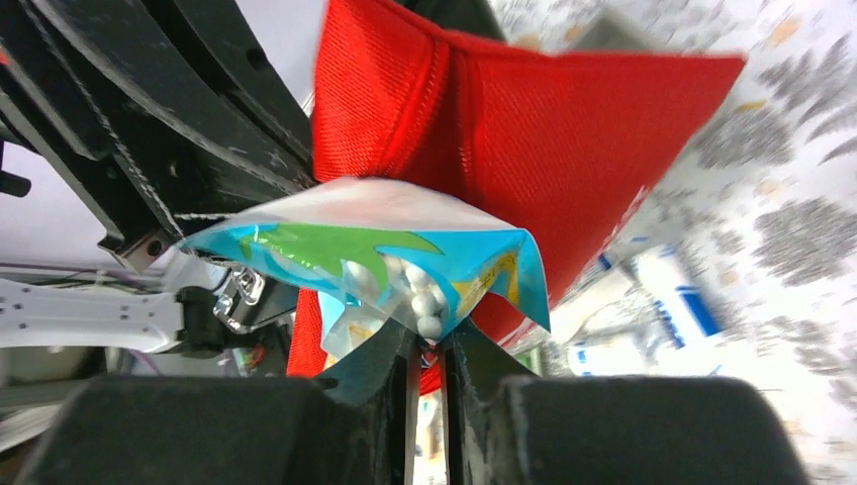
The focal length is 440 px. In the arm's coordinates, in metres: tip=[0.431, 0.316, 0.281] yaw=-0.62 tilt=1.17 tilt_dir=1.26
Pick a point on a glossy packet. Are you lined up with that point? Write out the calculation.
Glossy packet: at (400, 253)
Where the gripper would land if it went straight down: (430, 301)
Error right in the picture ~ 0.027 m (as if seen from straight overhead; perspective puts the point's pixel left of the landing spot)
Error up in the picture ~ 0.007 m
Picture right, in the arm's axes = (cos(yaw), sin(yaw)) = (cos(-0.62), sin(-0.62)) = (0.814, -0.581)
Picture up, in the arm's axes = (-sin(yaw), cos(yaw)) = (0.581, 0.814)
Move = error right * picture right + error up * picture up = 0.027 * (0.814, -0.581) + 0.007 * (0.581, 0.814) = (0.026, -0.010) m
Goal = tip + move = (0.431, 0.316) + (0.026, -0.010) = (0.457, 0.306) m
Distance to move = sqrt(0.026**2 + (-0.010)**2) = 0.028 m
Lined up (within 0.02 m)? 0.028 >= 0.02, so no
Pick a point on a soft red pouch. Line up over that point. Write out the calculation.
Soft red pouch: at (405, 101)
Where the gripper would land if it went straight down: (430, 301)
Error right in the picture ~ 0.029 m (as if seen from straight overhead; perspective puts the point's pixel left of the landing spot)
Error up in the picture ~ 0.043 m
Picture right, in the arm's axes = (cos(yaw), sin(yaw)) = (cos(-0.62), sin(-0.62)) = (0.814, -0.581)
Picture up, in the arm's axes = (-sin(yaw), cos(yaw)) = (0.581, 0.814)
Move = error right * picture right + error up * picture up = 0.029 * (0.814, -0.581) + 0.043 * (0.581, 0.814) = (0.049, 0.018) m
Goal = tip + move = (0.431, 0.316) + (0.049, 0.018) = (0.480, 0.334) m
Distance to move = sqrt(0.049**2 + 0.018**2) = 0.052 m
Lined up before moving (within 0.02 m)? 0.052 >= 0.02, so no
